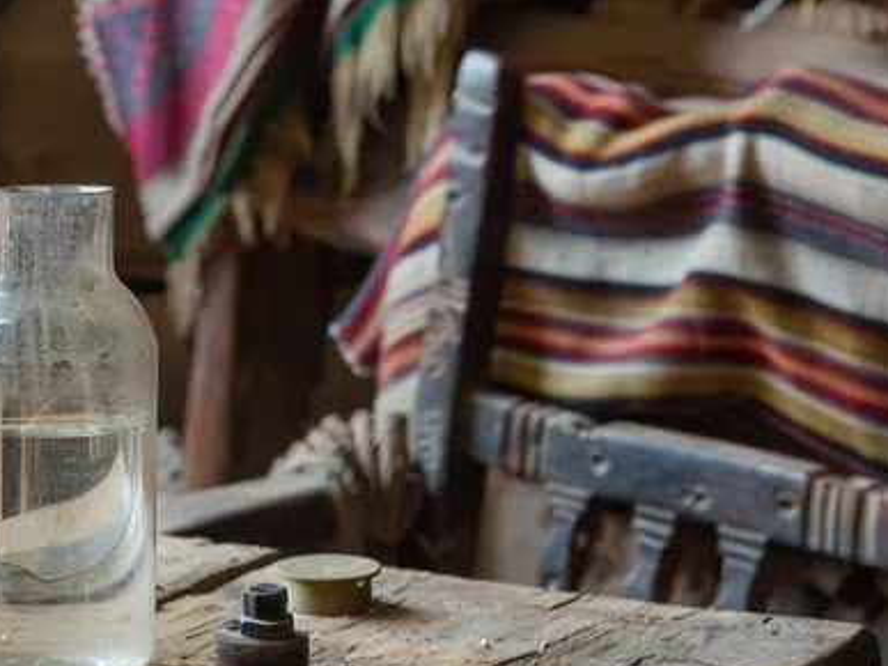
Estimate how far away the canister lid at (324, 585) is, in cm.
169.1
